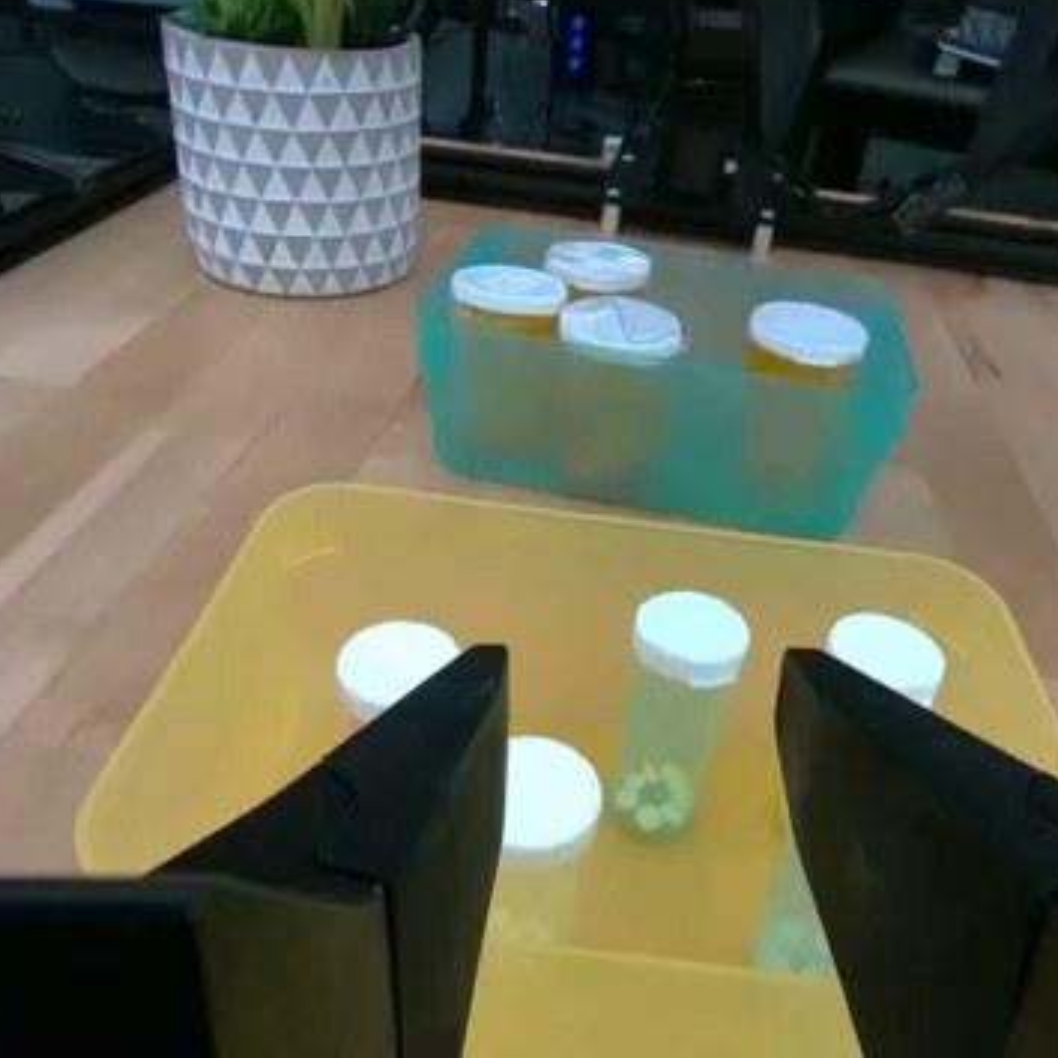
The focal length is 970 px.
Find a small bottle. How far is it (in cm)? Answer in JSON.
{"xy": [691, 629], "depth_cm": 22.7}
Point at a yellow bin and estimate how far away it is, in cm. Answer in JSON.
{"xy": [527, 578], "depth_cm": 26.4}
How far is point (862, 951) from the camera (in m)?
0.083
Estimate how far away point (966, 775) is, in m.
0.073
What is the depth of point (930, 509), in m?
0.410
